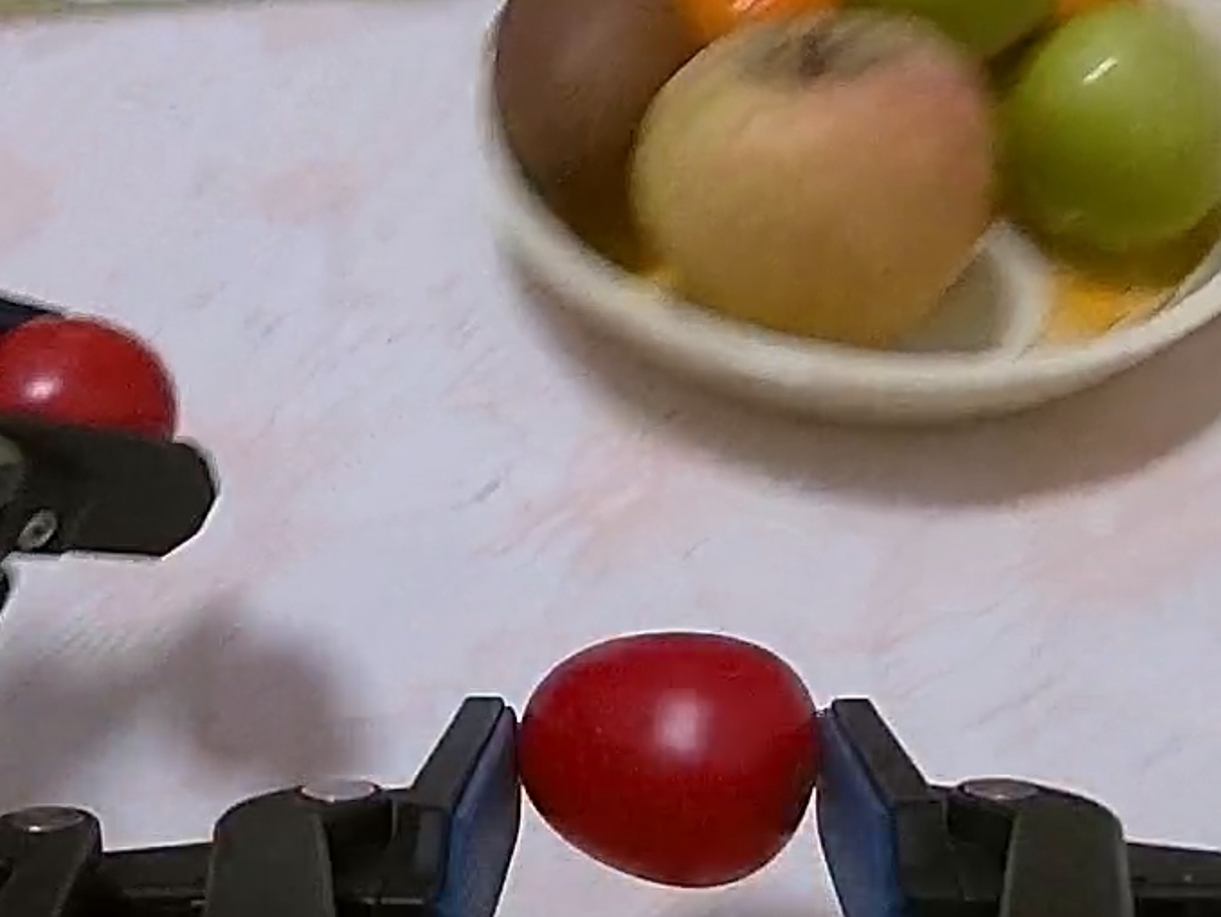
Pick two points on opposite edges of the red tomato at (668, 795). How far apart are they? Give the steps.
Actual size: about 2.6 cm
Opposite edges: (668, 635), (668, 883)
Apparent size = 883 - 635 = 248 px
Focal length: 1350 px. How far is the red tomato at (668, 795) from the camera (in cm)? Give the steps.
Depth = focal length * actual size / apparent size = 1350 * 2.6 / 248 = 14.2 cm
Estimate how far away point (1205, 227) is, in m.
0.298
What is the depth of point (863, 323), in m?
0.259
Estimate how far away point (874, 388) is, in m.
0.246
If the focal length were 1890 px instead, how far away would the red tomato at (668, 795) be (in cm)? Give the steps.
Depth = focal length * actual size / apparent size = 1890 * 2.6 / 248 = 19.8 cm
